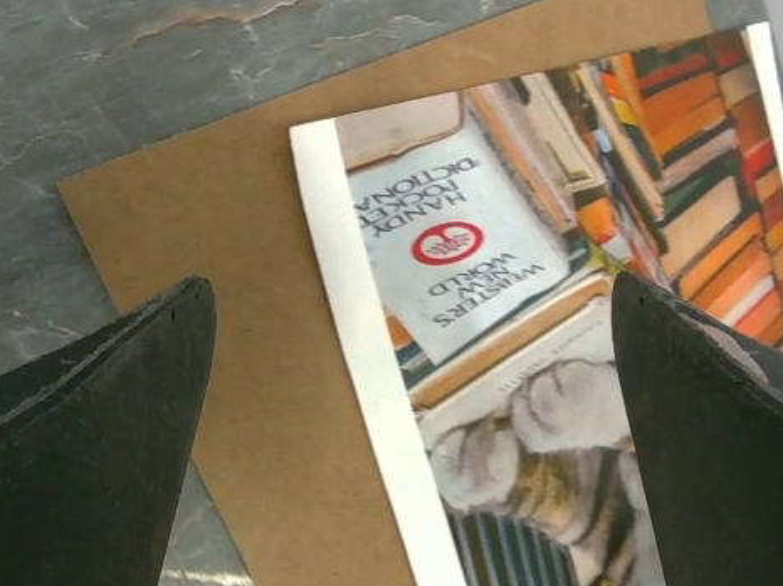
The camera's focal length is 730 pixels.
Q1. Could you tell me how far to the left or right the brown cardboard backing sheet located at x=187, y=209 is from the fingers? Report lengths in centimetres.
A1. 5.3 centimetres left

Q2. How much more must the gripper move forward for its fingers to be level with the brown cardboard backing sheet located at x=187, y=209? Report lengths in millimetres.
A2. 27 millimetres

